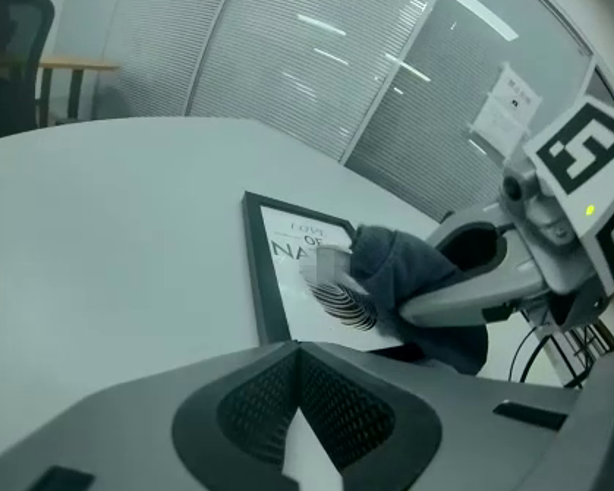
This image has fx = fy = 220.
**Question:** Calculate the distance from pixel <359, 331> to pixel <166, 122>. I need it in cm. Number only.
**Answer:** 45.4

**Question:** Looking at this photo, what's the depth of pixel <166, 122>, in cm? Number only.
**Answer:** 33.3

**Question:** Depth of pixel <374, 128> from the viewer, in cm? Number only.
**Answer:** 116.0

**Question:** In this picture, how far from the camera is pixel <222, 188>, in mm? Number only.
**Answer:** 241

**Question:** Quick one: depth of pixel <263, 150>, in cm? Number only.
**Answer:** 44.9

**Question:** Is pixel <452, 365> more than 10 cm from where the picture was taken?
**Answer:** Yes

